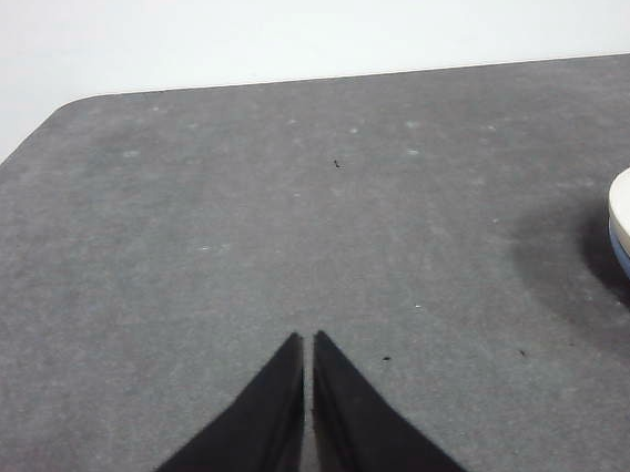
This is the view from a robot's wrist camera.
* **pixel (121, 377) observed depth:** 0.27m
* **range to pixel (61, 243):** 0.39m
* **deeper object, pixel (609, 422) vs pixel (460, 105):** pixel (460, 105)
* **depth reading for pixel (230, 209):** 0.42m
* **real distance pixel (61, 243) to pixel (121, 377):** 0.16m
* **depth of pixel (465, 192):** 0.42m
